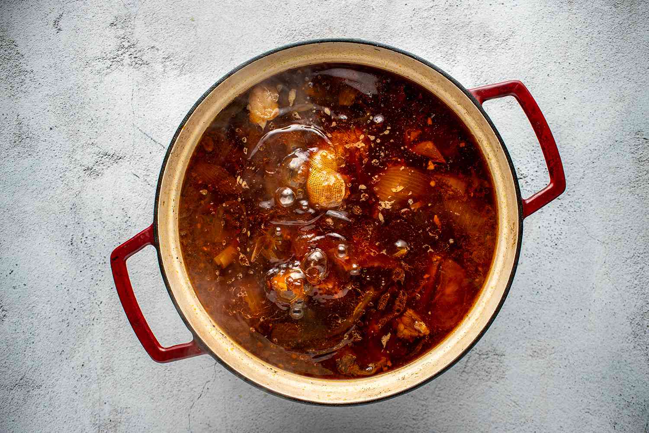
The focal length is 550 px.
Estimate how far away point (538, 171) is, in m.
0.504
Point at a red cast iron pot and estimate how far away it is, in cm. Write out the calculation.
Pixel: (292, 380)
Opposite edges: (126, 312), (548, 134)
Size in the image = sqrt((548 - 126)^2 + (312 - 134)^2) = 458 px
Actual size: about 34.7 cm
Depth = focal length * actual size / size in the image = 550 * 34.7 / 458 = 41.7 cm
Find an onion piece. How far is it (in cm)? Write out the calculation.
Pixel: (400, 185)
Opposite edges: (376, 193), (427, 176)
Size in the image = sqrt((427 - 376)^2 + (193 - 176)^2) = 54 px
Actual size: about 4.1 cm
Depth = focal length * actual size / size in the image = 550 * 4.1 / 54 = 41.8 cm
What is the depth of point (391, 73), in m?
0.419
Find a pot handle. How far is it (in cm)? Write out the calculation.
Pixel: (135, 308)
Opposite edges: (119, 245), (167, 361)
Size in the image = sqrt((167 - 119)^2 + (361 - 245)^2) = 126 px
Actual size: about 9.4 cm
Depth = focal length * actual size / size in the image = 550 * 9.4 / 126 = 41.0 cm
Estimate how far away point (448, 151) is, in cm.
41.9
